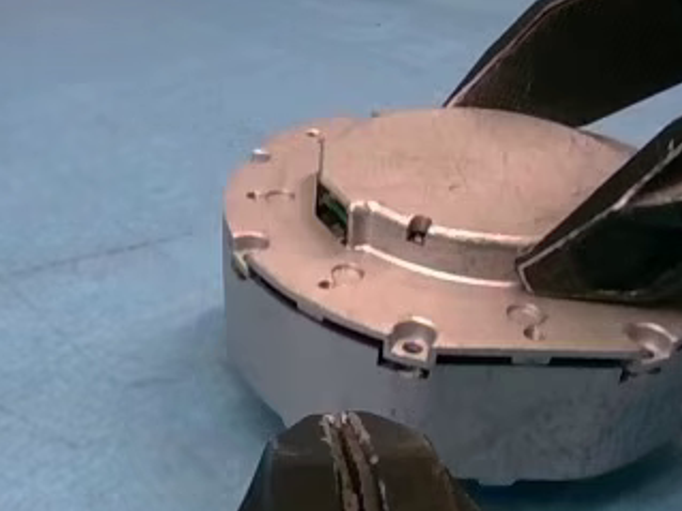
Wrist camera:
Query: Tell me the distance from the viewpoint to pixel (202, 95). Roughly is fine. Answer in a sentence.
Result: It's 0.31 metres away.
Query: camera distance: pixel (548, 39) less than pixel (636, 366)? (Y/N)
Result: N
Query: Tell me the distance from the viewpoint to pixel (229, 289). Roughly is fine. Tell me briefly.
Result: Maybe 0.15 metres.
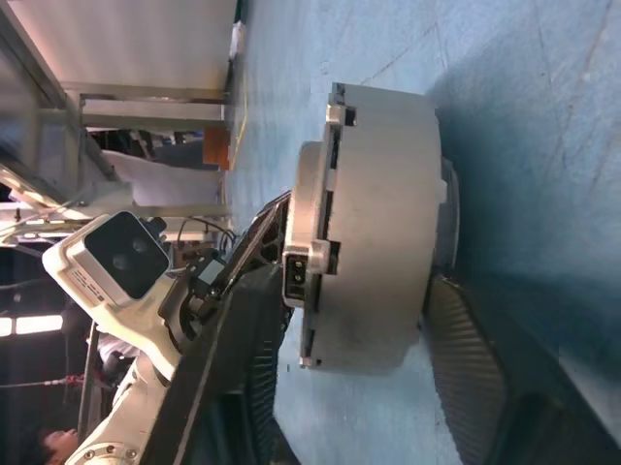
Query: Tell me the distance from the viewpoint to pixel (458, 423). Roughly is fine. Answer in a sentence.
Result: It's 0.08 metres away.
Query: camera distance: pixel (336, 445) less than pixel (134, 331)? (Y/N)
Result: N
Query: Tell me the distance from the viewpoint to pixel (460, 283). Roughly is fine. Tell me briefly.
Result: Maybe 0.08 metres.
